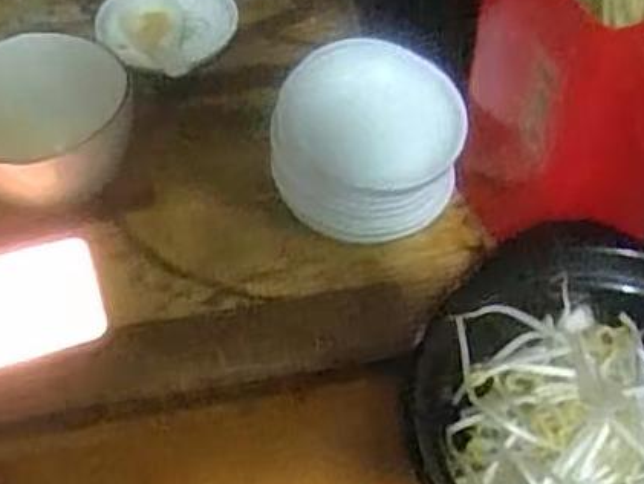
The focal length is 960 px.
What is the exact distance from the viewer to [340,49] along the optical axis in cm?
51.4

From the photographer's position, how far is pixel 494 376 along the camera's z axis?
41.8cm

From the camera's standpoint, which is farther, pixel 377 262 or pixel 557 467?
pixel 377 262

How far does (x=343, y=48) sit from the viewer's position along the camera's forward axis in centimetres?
51.3

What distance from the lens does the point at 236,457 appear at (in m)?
0.45

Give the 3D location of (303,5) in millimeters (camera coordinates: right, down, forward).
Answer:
(-13, -164, 665)

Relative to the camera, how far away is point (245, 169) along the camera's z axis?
560 mm

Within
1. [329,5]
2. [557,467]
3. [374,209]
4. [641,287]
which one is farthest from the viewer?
[329,5]

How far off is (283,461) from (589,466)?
0.466 feet

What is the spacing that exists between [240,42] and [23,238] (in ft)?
0.66

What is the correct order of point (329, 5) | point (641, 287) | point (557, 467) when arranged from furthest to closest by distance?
point (329, 5)
point (641, 287)
point (557, 467)

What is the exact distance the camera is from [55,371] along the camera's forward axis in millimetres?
468

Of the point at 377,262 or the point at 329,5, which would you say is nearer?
the point at 377,262

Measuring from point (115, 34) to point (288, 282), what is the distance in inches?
9.30

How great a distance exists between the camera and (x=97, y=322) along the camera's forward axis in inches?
18.80

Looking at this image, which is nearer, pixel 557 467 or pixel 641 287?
pixel 557 467

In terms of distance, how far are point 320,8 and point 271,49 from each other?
0.06 meters

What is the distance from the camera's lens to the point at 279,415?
0.47m

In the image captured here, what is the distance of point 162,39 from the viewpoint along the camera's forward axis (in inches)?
25.08

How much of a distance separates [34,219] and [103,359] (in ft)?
0.35

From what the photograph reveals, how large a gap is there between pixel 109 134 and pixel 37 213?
6.4 cm

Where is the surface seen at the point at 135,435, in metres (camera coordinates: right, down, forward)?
(-0.091, 0.094, 0.465)

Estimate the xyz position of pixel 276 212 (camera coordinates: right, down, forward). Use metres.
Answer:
(-0.026, -0.017, 0.534)
